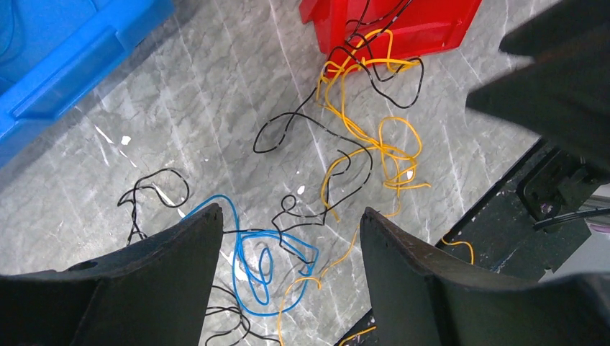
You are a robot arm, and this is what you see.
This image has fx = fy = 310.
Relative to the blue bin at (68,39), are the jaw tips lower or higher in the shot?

lower

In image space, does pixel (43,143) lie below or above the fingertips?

above

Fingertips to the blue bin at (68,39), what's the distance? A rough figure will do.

~159 millimetres

